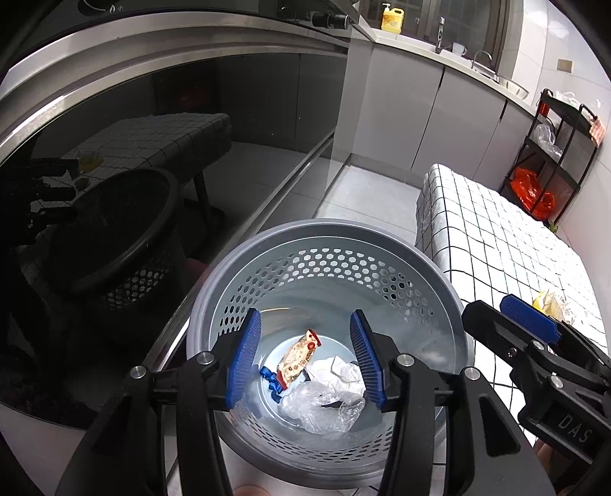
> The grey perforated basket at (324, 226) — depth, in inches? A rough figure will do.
It's about 10in away.
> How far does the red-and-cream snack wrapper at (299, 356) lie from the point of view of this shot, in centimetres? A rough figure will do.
Estimated at 37cm.
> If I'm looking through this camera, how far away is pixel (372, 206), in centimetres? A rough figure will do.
I'd estimate 106cm.
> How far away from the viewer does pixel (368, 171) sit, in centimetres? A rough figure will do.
Estimated at 128cm.
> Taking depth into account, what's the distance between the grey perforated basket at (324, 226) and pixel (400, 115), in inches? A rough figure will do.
It's about 42in.
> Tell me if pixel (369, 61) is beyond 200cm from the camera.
no
